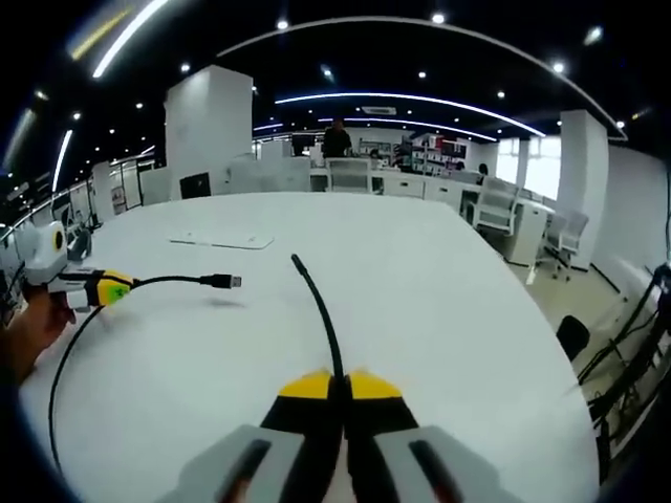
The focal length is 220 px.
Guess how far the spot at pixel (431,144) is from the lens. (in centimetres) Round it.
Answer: 503cm
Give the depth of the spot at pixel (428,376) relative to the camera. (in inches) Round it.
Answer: 6in
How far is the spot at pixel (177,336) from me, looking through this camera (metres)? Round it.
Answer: 0.18m
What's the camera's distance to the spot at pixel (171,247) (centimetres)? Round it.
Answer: 40cm
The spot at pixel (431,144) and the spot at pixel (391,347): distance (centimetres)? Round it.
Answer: 648cm
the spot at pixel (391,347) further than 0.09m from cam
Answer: yes
